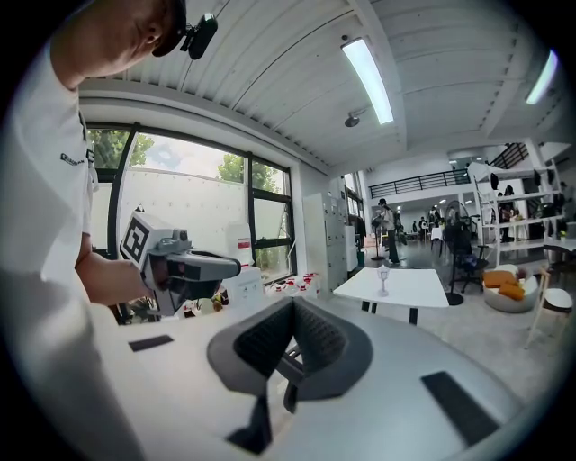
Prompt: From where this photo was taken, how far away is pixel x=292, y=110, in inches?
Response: 60.9

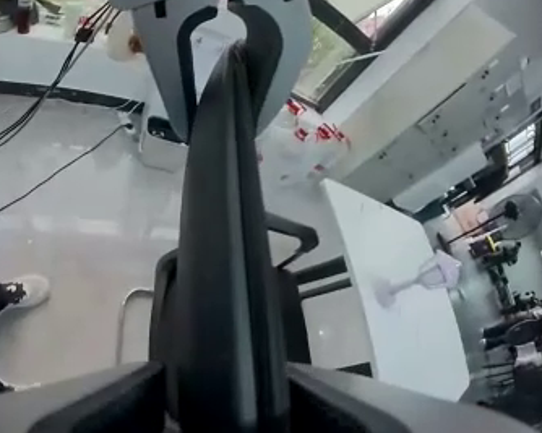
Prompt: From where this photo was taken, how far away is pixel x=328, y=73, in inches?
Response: 79.3

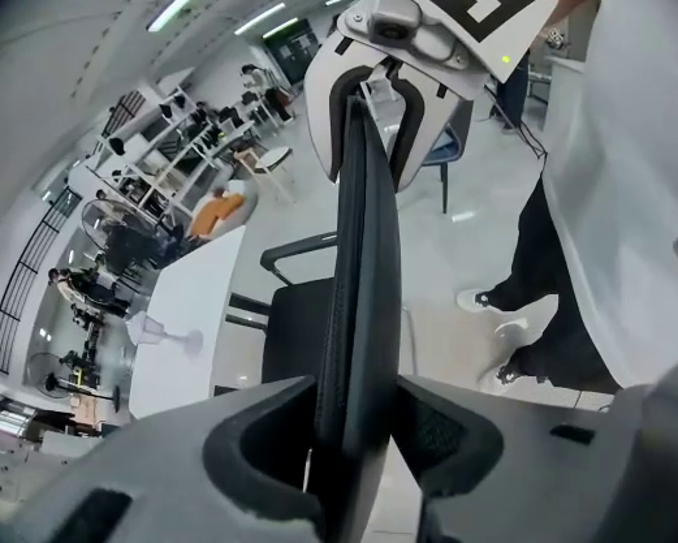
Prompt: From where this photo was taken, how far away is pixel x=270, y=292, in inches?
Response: 60.0

